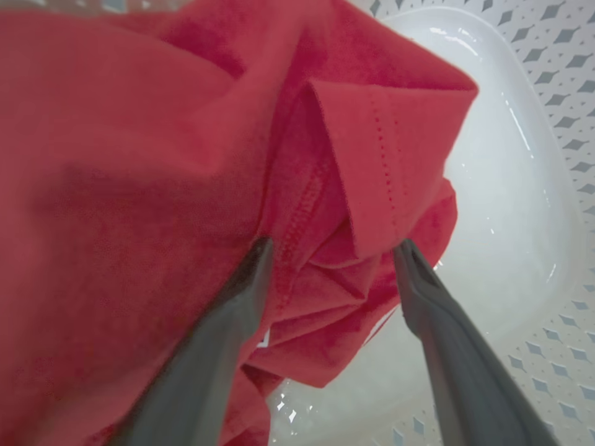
How much is the distance from the spot at (499,295) to the spot at (555,319) (centimeters)? No need to be exact. Tell me briefly.
roughly 3 centimetres
Is the spot at (564,16) or is the spot at (553,191) the farther one from the camera? Tell me briefly.
The more distant is the spot at (553,191).
From the camera, how far is the spot at (499,295) (centimeters)? No need to be exact. Tell me briefly.
Roughly 15 centimetres.
please estimate depth for the spot at (467,158)
[centimeters] No need to be exact. Tell me briefly.
Its depth is about 15 centimetres.
In this picture, how far from the camera is the spot at (460,174) (centimeters)? No need to be exact. Tell me briefly.
15 centimetres from the camera.
How far back from the lens is the spot at (555,186) (centimeters)? No need to be exact. Tell me briefly.
Looks like 14 centimetres.
